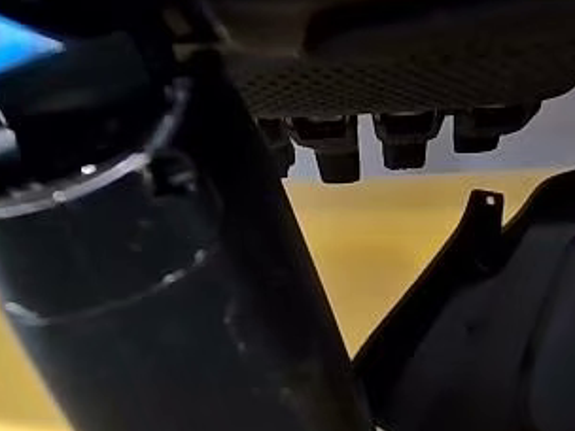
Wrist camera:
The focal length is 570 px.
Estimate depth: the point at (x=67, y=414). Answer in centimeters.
About 6.4 cm.

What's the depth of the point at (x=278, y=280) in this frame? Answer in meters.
About 0.062 m.

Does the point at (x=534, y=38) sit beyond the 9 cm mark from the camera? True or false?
False.

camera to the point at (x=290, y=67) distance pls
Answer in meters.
About 0.069 m.

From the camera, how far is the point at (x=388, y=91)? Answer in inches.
About 3.0 in.

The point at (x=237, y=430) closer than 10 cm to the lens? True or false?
True.

